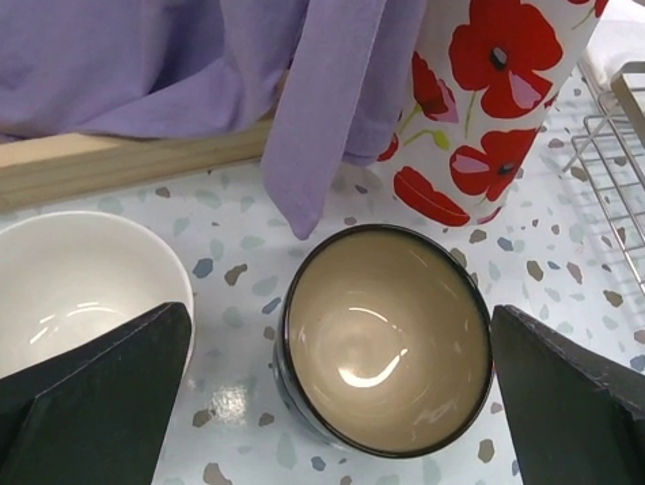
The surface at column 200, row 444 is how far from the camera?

around 0.33 meters

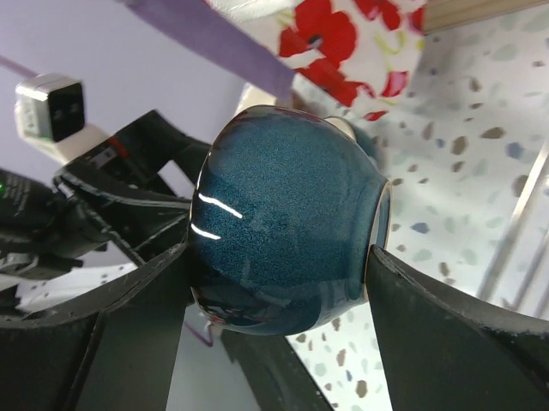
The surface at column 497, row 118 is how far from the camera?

around 0.30 meters

